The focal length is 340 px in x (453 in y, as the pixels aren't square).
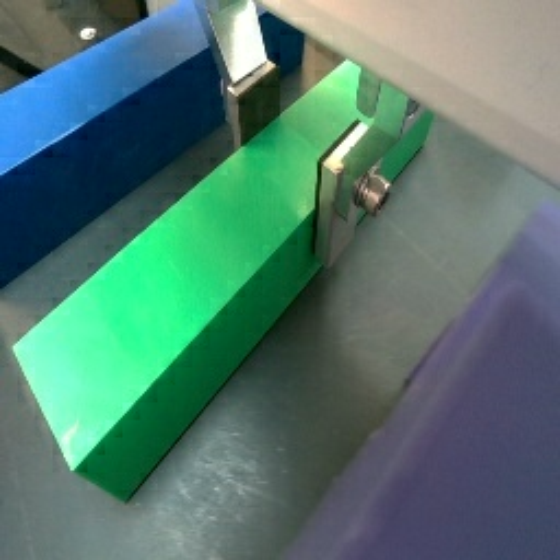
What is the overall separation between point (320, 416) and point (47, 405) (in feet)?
0.30

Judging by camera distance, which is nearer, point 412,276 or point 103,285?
point 103,285

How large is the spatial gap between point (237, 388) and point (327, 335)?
41 millimetres

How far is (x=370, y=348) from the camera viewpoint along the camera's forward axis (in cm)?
14.3

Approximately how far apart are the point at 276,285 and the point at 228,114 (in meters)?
0.06

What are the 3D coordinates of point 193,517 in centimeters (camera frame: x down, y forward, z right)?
(6.1, 11.6, -2.7)

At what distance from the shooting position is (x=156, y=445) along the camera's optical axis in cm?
12.9

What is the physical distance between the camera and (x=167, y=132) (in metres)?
0.17

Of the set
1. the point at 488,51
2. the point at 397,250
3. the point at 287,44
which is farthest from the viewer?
the point at 287,44

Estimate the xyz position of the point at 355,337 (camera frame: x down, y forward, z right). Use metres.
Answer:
(0.019, 0.145, 0.035)

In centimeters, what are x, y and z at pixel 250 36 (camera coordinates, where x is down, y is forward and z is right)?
(-7.8, 14.5, -1.0)

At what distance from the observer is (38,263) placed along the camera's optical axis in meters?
0.15

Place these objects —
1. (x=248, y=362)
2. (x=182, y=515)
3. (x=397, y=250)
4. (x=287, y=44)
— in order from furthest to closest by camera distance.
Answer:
(x=287, y=44), (x=397, y=250), (x=248, y=362), (x=182, y=515)

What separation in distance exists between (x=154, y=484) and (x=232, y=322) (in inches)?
2.00

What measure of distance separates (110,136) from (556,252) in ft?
0.53

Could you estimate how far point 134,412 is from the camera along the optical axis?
10.8 cm

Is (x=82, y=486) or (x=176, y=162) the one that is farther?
(x=176, y=162)

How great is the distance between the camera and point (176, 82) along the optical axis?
0.529ft

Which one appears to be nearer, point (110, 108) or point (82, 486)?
point (82, 486)

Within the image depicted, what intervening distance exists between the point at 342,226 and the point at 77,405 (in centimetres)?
10.8

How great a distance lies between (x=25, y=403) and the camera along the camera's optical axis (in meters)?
0.13

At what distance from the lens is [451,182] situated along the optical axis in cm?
18.5

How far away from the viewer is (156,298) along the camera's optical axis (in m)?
0.12
